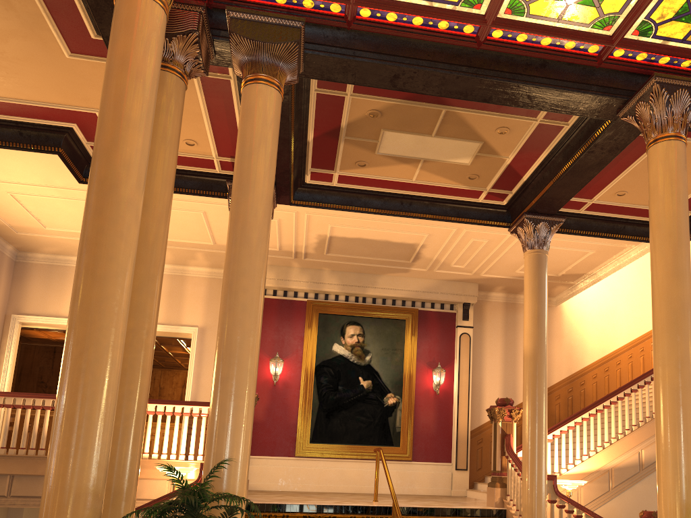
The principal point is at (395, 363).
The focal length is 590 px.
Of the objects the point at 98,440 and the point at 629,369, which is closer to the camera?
the point at 98,440

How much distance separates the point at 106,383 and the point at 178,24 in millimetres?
3165

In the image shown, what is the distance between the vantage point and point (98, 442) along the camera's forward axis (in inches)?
144

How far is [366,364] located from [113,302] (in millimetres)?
9372

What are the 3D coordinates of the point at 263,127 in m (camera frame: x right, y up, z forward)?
(-1.12, 2.02, 5.00)

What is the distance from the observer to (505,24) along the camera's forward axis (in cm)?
539

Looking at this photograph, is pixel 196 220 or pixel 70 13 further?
pixel 196 220

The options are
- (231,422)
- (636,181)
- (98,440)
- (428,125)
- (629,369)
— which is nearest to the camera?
(98,440)

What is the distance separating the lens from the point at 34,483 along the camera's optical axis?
8374 millimetres

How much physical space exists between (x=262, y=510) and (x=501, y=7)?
6.88 metres

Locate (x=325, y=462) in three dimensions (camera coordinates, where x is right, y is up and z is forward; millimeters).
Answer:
(-1390, -2124, 12599)

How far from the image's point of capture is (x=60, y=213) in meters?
10.4

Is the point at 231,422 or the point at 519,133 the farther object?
the point at 519,133

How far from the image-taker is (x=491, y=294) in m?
14.1

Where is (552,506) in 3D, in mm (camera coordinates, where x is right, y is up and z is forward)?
(2302, -2030, 8303)

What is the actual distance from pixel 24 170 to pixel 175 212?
2233mm

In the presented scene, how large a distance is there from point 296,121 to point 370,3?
77.3 inches

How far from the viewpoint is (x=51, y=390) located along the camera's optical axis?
14253mm

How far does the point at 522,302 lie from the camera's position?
14221 mm

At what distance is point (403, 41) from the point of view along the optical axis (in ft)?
18.3

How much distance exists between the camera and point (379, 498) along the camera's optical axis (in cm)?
1069

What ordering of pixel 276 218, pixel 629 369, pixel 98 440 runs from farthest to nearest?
1. pixel 629 369
2. pixel 276 218
3. pixel 98 440

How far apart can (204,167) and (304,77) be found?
121 inches
